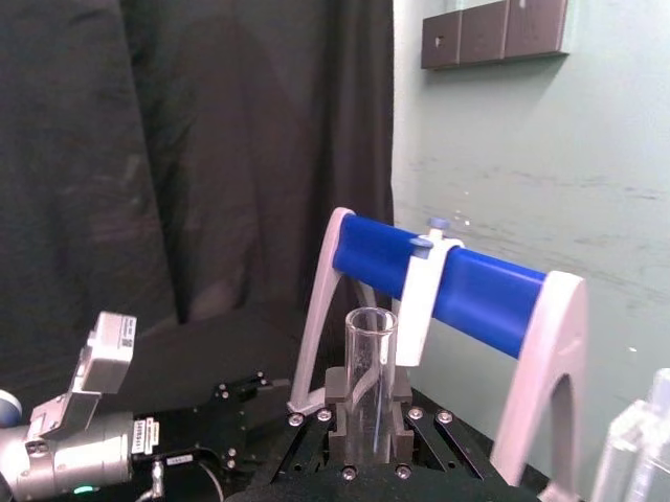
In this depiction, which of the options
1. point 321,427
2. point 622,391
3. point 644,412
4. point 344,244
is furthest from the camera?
point 622,391

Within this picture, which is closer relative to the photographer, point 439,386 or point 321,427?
point 321,427

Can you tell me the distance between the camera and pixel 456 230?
848 mm

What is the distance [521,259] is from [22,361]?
870 mm

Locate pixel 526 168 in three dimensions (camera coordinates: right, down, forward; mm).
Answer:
(328, -142, 702)

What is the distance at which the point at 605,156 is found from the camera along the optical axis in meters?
0.603

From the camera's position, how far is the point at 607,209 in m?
0.617

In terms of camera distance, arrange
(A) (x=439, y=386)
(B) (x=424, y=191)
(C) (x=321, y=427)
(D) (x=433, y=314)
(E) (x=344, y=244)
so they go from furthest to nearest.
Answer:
(A) (x=439, y=386)
(B) (x=424, y=191)
(E) (x=344, y=244)
(D) (x=433, y=314)
(C) (x=321, y=427)

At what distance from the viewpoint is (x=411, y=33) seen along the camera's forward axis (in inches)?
32.08

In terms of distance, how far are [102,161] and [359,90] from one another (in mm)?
484

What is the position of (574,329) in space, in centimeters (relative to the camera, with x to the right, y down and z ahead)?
(17.9, 5.8, 30.5)

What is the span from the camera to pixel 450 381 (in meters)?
0.981

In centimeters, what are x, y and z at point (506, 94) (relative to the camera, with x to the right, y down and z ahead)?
(29.3, -26.8, 69.8)

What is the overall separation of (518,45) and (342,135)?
346 mm

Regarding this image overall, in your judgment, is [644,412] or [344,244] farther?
[344,244]

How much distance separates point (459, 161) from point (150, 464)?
70.3cm

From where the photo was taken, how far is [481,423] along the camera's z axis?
0.940 meters

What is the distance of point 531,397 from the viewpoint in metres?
0.299

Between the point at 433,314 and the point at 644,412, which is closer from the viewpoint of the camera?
the point at 644,412

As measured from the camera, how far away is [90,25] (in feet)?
1.866

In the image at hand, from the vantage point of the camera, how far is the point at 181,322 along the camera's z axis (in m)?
0.807

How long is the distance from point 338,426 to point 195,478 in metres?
0.411

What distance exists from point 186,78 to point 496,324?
61.6 centimetres
